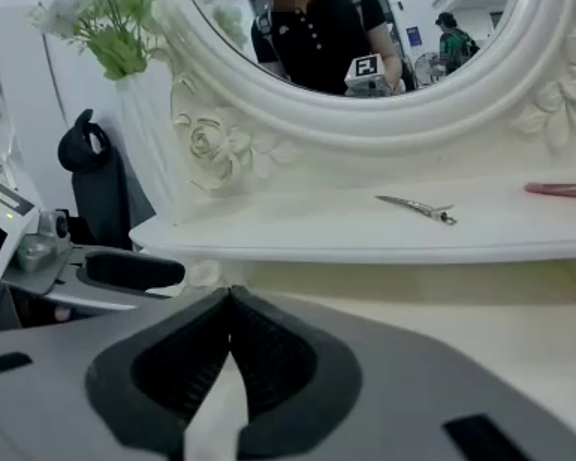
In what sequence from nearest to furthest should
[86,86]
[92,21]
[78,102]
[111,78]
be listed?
[92,21]
[111,78]
[86,86]
[78,102]

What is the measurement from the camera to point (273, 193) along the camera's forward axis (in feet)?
1.020

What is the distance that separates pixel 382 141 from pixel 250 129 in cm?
16.0

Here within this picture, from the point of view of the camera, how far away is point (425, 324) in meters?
0.207

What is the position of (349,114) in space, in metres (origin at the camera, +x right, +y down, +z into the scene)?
(0.066, -0.113, 0.211)

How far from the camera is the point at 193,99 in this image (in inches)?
10.28

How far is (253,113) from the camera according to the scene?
24.2cm

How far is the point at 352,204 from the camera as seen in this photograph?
242mm

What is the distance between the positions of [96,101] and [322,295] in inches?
32.04

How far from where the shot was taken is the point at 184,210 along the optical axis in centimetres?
28.4

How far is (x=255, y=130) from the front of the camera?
0.883 ft

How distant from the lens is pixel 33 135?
50.6cm

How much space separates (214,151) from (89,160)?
0.491 m

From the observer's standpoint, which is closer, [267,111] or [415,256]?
[415,256]

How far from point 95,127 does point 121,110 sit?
0.524 metres

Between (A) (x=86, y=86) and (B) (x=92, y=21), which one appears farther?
(A) (x=86, y=86)

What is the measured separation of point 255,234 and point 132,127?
19.5 cm

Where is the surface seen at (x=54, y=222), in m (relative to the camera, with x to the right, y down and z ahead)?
(-0.166, 0.004, 0.112)

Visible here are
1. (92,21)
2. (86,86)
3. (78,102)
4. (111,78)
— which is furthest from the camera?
(78,102)

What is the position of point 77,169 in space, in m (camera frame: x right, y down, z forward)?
(-0.726, -0.176, 0.553)

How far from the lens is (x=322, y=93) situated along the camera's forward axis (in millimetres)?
217

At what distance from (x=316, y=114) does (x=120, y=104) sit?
0.779 feet

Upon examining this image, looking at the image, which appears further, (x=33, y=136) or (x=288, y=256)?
(x=33, y=136)
